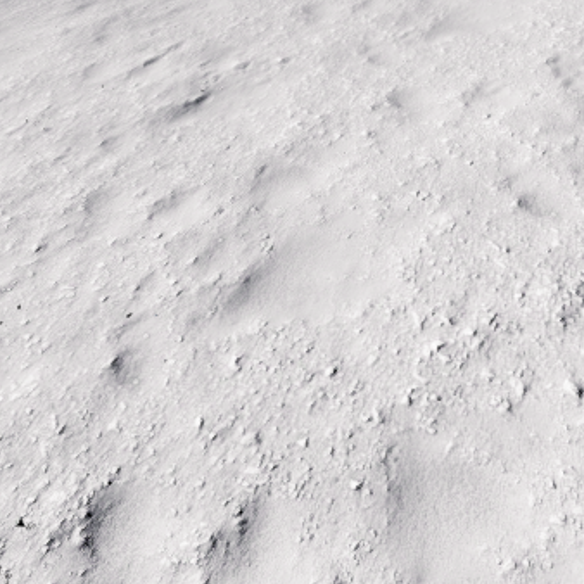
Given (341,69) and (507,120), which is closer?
(507,120)

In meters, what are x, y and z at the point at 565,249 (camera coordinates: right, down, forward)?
(2.55, -0.39, 4.80)

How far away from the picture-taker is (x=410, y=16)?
902 centimetres

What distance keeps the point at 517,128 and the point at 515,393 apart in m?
3.50

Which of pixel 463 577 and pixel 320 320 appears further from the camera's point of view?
pixel 320 320

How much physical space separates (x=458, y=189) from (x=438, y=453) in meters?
2.94

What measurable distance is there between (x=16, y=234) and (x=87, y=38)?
5.95 metres

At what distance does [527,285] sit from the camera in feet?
15.4

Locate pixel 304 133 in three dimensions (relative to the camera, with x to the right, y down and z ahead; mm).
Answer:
(205, -2151, 7299)

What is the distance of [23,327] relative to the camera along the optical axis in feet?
20.2

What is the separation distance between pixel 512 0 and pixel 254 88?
4617 millimetres

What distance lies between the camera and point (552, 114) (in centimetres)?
609

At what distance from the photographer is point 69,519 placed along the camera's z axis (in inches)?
181

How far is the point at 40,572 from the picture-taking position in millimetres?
4399

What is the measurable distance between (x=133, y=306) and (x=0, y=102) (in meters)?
6.30

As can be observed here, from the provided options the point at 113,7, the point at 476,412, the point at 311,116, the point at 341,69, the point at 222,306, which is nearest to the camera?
the point at 476,412

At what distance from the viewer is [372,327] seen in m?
4.92

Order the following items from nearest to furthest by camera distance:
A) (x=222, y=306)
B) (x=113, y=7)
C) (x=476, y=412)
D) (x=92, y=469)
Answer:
(x=476, y=412) < (x=92, y=469) < (x=222, y=306) < (x=113, y=7)

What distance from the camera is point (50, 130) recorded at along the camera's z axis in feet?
29.5

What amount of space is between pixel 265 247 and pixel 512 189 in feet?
8.88

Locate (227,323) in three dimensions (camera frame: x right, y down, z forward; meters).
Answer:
(-0.56, 0.27, 5.43)

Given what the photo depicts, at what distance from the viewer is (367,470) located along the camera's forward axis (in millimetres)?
4122

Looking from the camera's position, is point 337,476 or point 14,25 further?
point 14,25
